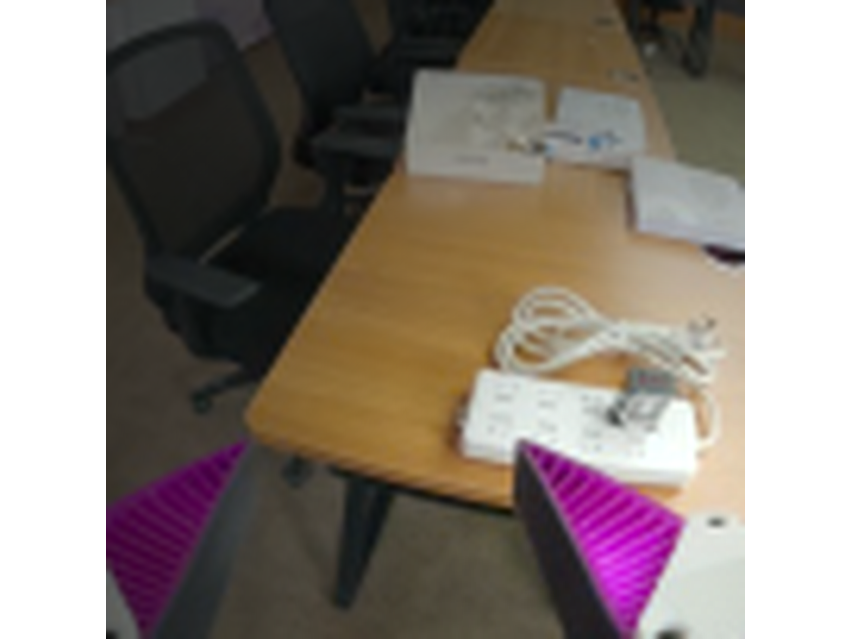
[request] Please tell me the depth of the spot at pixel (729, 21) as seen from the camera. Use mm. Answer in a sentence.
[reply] The photo places the spot at pixel (729, 21) at a depth of 4308 millimeters.
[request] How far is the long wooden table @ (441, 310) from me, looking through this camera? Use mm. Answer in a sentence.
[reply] Seen from the camera, the long wooden table @ (441, 310) lies at a depth of 625 millimeters.
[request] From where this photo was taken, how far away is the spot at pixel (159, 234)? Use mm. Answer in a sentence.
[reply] Along the camera's viewing axis, the spot at pixel (159, 234) is 962 millimeters out.
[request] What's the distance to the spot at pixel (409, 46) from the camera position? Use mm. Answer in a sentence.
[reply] The spot at pixel (409, 46) has a depth from the camera of 1841 millimeters.
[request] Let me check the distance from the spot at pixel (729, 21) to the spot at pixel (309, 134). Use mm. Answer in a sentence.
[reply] The spot at pixel (729, 21) and the spot at pixel (309, 134) are 5070 millimeters apart.
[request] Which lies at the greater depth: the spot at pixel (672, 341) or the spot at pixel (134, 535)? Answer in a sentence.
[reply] From the camera's viewpoint, the farther of the spot at pixel (672, 341) and the spot at pixel (134, 535) is the spot at pixel (672, 341).
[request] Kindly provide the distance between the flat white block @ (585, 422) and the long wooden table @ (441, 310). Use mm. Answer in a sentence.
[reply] The distance of the flat white block @ (585, 422) from the long wooden table @ (441, 310) is about 220 millimeters.
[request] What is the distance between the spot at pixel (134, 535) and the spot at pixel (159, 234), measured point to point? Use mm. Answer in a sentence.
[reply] The 3D distance between the spot at pixel (134, 535) and the spot at pixel (159, 234) comes to 999 millimeters.
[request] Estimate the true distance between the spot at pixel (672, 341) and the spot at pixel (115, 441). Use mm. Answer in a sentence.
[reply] The spot at pixel (115, 441) lies at a distance from the spot at pixel (672, 341) of about 1315 millimeters.
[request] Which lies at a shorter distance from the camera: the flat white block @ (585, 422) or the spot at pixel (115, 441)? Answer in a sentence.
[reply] Comparing the flat white block @ (585, 422) and the spot at pixel (115, 441), the smaller distance from the camera belongs to the flat white block @ (585, 422).
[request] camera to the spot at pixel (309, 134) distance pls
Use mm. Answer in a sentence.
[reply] The spot at pixel (309, 134) is at a depth of 1478 millimeters.
